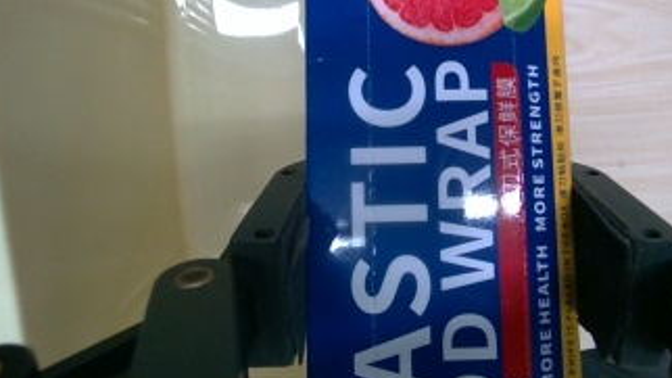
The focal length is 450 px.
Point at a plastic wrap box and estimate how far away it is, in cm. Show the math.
Location: (428, 174)
Edges: (308, 165), (571, 164)
Apparent span = √((571 − 308)² + (165 − 164)²) = 263 px
Real span ≈ 5.1 cm
Depth = focal length × real span ÷ apparent span = 450 × 5.1 ÷ 263 = 8.7 cm
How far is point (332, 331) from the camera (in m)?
0.082
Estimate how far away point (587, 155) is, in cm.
33.3
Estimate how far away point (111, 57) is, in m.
0.199
